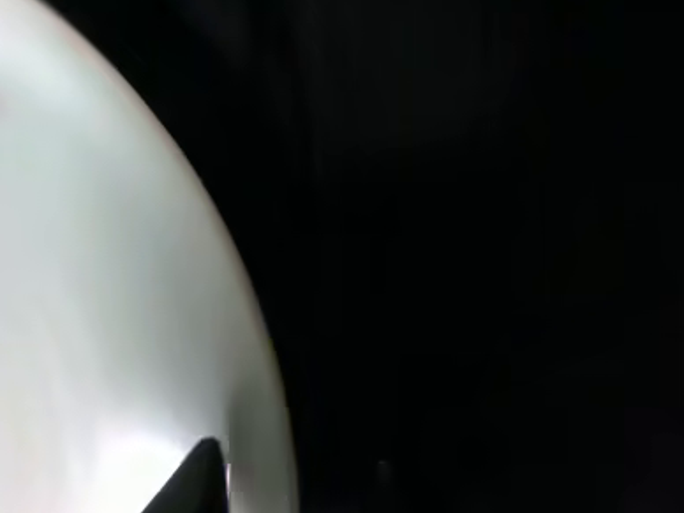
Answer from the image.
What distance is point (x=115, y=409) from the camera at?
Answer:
approx. 100 mm
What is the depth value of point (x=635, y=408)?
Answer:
approx. 93 mm
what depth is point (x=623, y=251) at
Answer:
approx. 92 mm
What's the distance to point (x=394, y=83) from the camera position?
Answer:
approx. 93 mm
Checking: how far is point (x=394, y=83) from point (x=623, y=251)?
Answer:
approx. 44 mm
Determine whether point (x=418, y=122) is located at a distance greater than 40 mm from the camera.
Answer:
yes
